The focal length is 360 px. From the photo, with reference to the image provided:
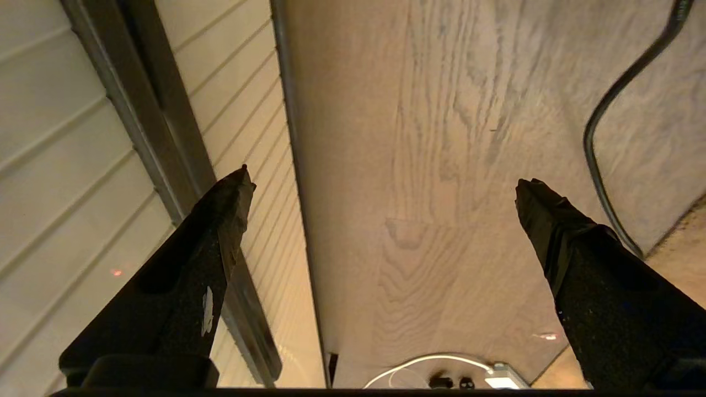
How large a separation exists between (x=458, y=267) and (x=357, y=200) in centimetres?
20.8

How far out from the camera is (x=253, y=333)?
0.798 ft

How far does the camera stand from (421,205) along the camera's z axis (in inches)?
19.69

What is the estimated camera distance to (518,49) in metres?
0.337

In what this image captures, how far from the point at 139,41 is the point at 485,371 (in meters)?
0.881

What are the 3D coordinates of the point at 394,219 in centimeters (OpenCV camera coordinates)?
(5.9, 2.4, 52.8)

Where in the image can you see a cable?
(590, 136)

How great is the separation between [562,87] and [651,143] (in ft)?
0.404

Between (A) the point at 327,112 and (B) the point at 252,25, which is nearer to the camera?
(B) the point at 252,25

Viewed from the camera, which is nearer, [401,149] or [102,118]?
[102,118]

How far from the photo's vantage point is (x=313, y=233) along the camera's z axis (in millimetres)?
584

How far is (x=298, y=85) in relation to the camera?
40.2cm

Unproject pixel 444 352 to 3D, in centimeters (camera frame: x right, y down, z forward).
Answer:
(20.1, 33.1, 79.2)

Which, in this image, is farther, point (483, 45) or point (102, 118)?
point (483, 45)

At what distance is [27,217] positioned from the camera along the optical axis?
0.100 meters

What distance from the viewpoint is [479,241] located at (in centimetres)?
53.2

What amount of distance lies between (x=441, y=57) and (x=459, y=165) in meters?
0.139

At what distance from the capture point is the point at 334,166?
0.476 meters
